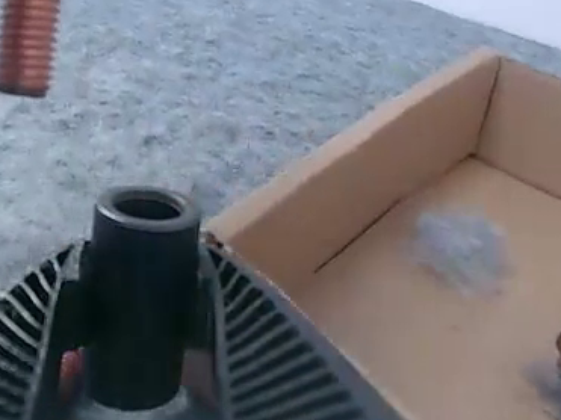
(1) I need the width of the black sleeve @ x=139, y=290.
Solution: 2.0 centimeters.
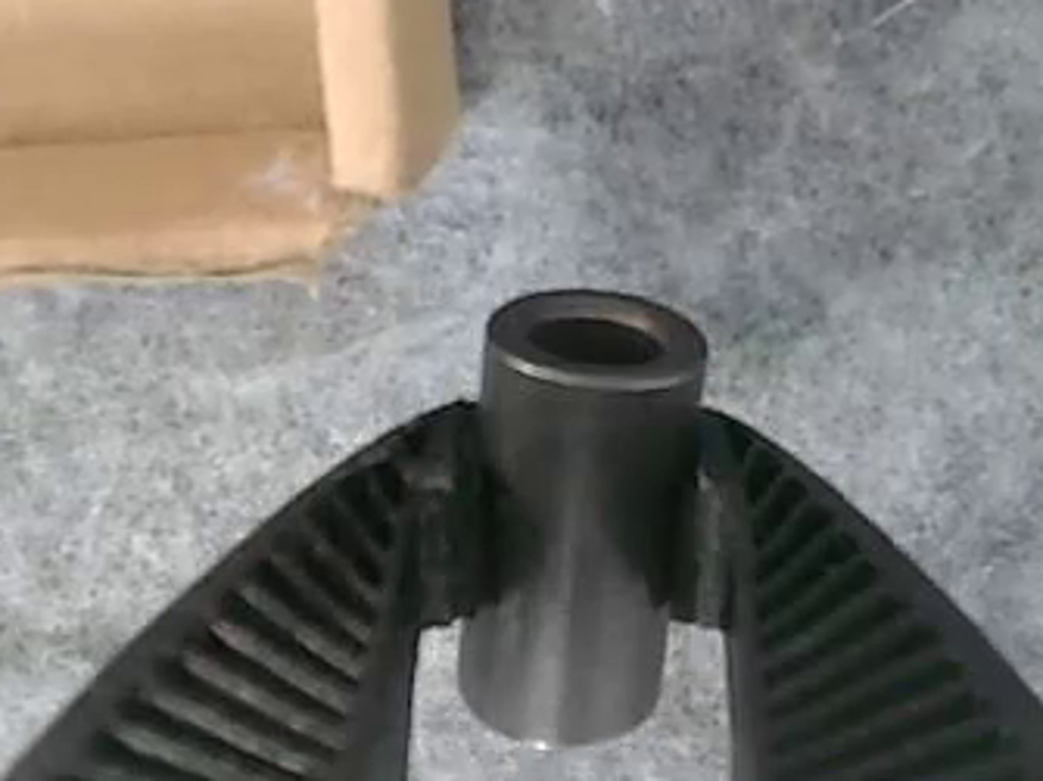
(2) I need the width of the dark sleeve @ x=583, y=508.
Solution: 1.7 centimeters.
